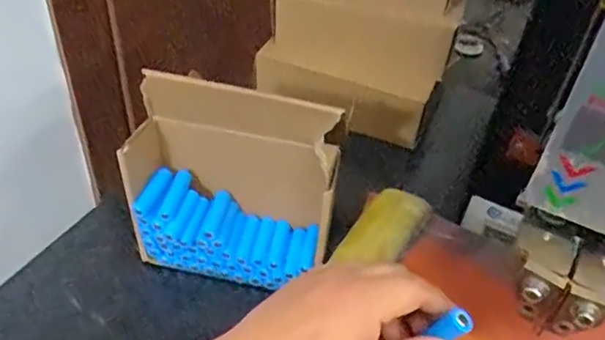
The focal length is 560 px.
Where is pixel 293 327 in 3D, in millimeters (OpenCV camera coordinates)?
(-5, 83, 296)

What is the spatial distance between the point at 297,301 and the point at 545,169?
0.15 metres

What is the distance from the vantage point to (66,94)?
788 mm

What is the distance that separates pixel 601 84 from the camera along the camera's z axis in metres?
0.23

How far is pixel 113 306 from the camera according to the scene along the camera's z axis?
20.88 inches

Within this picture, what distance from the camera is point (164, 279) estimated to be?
1.781 ft

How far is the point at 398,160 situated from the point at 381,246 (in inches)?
9.69

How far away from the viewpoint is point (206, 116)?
0.46 meters

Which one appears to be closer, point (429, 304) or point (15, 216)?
point (429, 304)

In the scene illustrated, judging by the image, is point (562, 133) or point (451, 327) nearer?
point (562, 133)

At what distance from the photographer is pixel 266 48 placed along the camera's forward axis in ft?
2.23

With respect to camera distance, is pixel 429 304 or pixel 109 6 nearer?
pixel 429 304

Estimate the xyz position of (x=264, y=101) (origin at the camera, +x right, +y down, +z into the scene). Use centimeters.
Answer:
(-2.8, -5.1, 42.2)

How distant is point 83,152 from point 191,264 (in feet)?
1.84

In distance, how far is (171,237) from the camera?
0.47 meters

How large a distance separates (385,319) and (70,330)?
1.132 ft

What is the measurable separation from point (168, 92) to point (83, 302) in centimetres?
22.3

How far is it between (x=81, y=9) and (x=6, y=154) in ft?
0.88

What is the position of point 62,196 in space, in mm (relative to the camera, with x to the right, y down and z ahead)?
(-437, 47, 1025)

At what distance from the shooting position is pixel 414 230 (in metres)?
0.42

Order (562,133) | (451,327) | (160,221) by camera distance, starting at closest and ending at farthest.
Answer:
(562,133) < (451,327) < (160,221)

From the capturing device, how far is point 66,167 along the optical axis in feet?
3.16

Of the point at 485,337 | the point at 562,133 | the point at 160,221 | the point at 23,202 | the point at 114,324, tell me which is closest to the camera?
the point at 562,133
